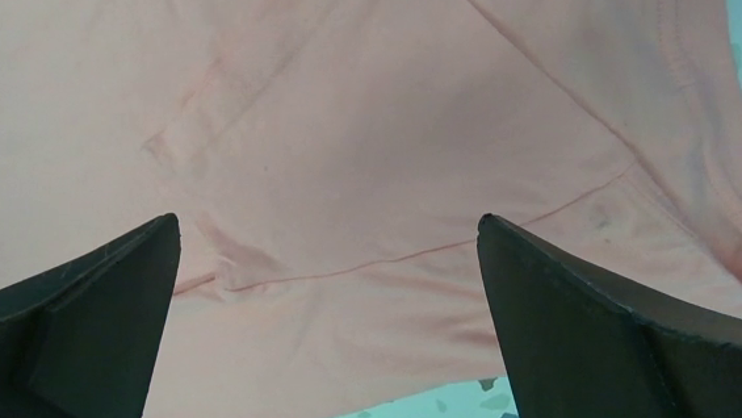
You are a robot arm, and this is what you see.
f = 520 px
Q1. What is the Euclidean distance from the gripper fingertips to the pink cloth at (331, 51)?
A1. 13.3 cm

